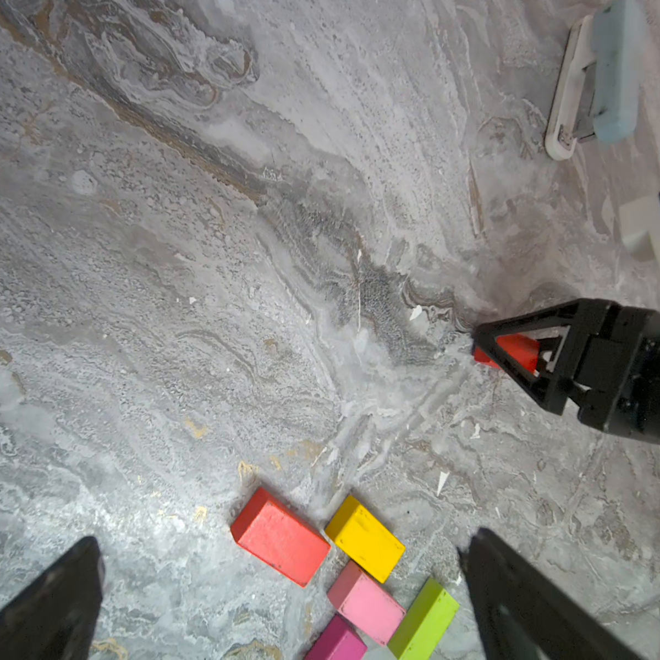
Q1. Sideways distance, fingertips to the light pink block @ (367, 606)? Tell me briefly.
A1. Something like 5.6 cm to the right.

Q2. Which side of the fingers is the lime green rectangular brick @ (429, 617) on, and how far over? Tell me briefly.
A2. It's 11.0 cm to the right.

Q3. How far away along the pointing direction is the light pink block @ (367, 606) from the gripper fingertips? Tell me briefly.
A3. Approximately 8.8 cm.

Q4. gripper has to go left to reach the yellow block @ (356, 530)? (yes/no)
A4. no

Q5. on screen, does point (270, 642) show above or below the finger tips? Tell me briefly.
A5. In the image, point (270, 642) is below the finger tips.

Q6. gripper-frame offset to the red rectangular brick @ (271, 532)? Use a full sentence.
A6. It's 0.8 cm to the left, 10.5 cm down and 8.3 cm forward in the gripper's frame.

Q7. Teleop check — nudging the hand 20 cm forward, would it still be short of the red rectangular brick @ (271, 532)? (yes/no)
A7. no

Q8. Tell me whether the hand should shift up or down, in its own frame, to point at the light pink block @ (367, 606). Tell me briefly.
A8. It's down.

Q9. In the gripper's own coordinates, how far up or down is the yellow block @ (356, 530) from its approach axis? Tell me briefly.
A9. Move 12.9 cm down.

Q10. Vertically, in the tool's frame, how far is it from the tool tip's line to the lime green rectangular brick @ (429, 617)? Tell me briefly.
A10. Moving 21.9 cm down aligns it.

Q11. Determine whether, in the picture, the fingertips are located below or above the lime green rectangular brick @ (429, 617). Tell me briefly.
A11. The fingertips appear above the lime green rectangular brick @ (429, 617) in the picture.

